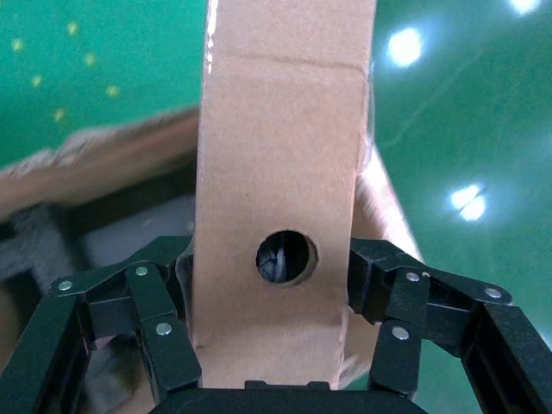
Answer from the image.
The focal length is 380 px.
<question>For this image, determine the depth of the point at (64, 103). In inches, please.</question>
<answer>19.4</answer>
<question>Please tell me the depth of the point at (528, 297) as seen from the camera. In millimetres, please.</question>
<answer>691</answer>
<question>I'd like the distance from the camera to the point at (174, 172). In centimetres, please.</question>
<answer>54.2</answer>
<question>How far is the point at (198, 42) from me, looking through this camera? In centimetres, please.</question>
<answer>54.7</answer>
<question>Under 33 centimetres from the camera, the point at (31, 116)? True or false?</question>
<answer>False.</answer>
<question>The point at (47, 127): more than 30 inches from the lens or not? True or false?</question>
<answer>False.</answer>
